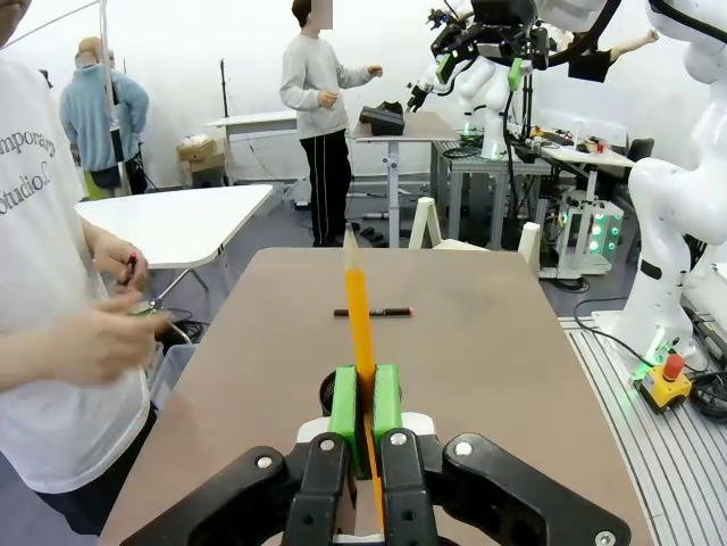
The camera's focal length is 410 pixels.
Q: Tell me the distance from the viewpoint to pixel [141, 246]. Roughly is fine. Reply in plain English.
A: Estimated at 1.0 metres.
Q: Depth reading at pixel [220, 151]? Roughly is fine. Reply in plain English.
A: Looks like 4.0 metres.
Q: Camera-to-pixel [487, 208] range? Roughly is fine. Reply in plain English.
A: I'd say 3.0 metres.
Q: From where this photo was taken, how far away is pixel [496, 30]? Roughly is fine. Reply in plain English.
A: Pixel [496, 30] sits about 0.4 metres away.
